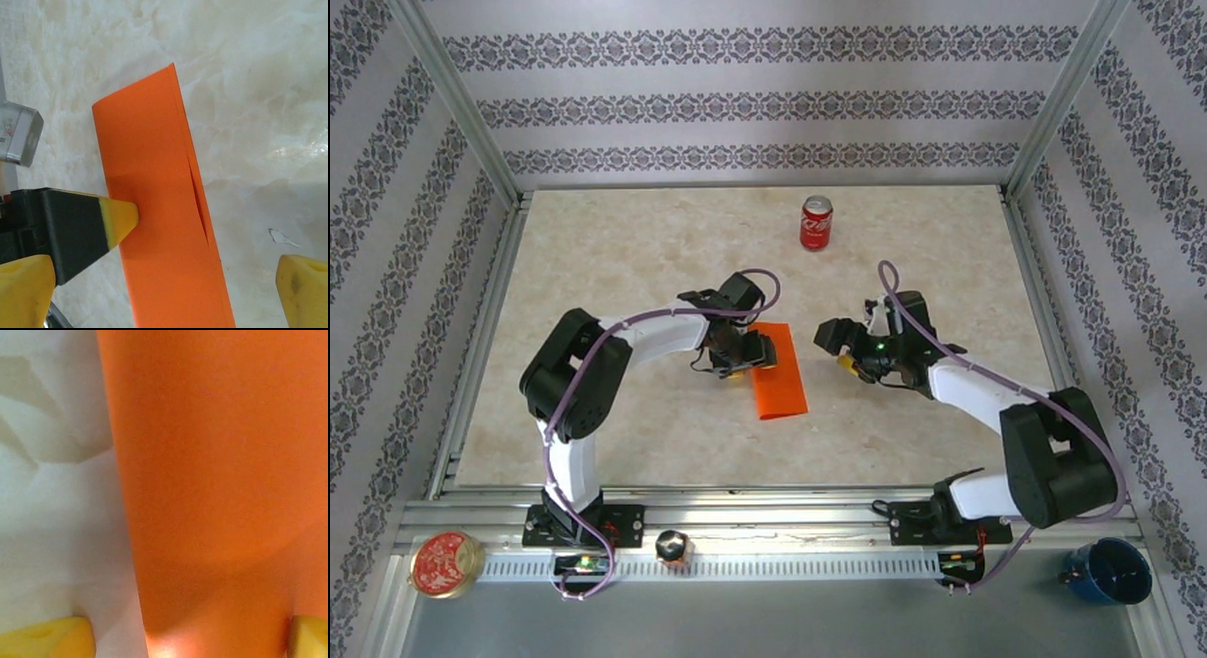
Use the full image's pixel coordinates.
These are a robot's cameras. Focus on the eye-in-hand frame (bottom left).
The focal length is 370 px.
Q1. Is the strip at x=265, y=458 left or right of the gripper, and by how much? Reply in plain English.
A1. The sideways correction needed to align the end effector with the strip at x=265, y=458 is 1.7 centimetres right.

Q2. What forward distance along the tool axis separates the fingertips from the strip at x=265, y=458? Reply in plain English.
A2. Measured along the approach axis, the fingertips are short of the strip at x=265, y=458 by 0.9 centimetres.

